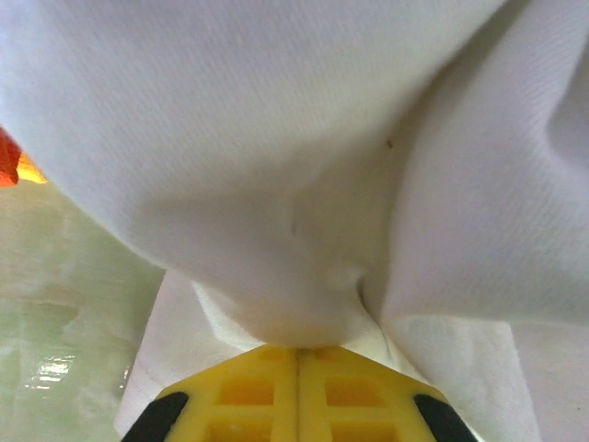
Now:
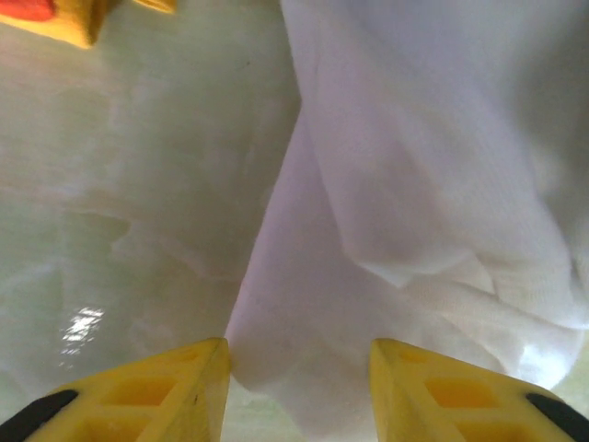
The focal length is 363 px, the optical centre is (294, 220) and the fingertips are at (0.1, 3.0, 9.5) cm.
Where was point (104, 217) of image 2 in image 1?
[58, 306]
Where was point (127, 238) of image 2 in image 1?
[77, 321]
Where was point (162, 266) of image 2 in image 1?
[107, 343]
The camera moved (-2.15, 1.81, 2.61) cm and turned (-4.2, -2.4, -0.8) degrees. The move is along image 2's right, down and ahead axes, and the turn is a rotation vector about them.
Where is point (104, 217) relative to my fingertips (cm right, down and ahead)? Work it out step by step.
Same point in image 1: (58, 306)
Lens distortion: small
Corrected for the turn = (58, 306) rotated by (4.2, 2.4, 0.8) degrees = (81, 273)
Parallax in y = 273 - 217 = 56 px
Pixels from centre = 273 - 220 = 53 px
Depth = (focal length * move down - pixels from centre * move ahead) / parallax = (363 * 1.81 - 53 * 2.61) / 56 = (657.03 - 138.33) / 56 = 518.7 / 56 = 9.3 cm
Right of the camera = (x - centre x) * depth / focal length = (104 - 294) * 9.3 / 363 = -4.9 cm
Down from the camera = (y - centre y) * depth / focal length = (217 - 220) * 9.3 / 363 = -0.1 cm
Offset = (right, down, depth) - fingertips = (-4.9, -0.1, 9.3) - (0.1, 3.0, 9.5) = (-5.0, -3.1, -0.2) cm
If I closed now, would that point be between the fingertips? no
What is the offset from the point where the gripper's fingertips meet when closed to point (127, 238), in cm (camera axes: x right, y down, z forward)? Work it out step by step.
Same point in image 1: (77, 321)
Lens distortion: small
Corrected for the turn = (77, 321) rotated by (4.2, 2.4, 0.8) degrees = (99, 288)
Parallax in y = 288 - 238 = 50 px
Pixels from centre = 288 - 220 = 68 px
Depth = (focal length * move down - pixels from centre * move ahead) / parallax = (363 * 1.81 - 68 * 2.61) / 50 = (657.03 - 177.48) / 50 = 479.55 / 50 = 9.6 cm
Right of the camera = (x - centre x) * depth / focal length = (127 - 294) * 9.6 / 363 = -4.4 cm
Down from the camera = (y - centre y) * depth / focal length = (238 - 220) * 9.6 / 363 = 0.5 cm
Offset = (right, down, depth) - fingertips = (-4.4, 0.5, 9.6) - (0.1, 3.0, 9.5) = (-4.5, -2.5, 0.1) cm
If I closed now, would that point be between the fingertips? no
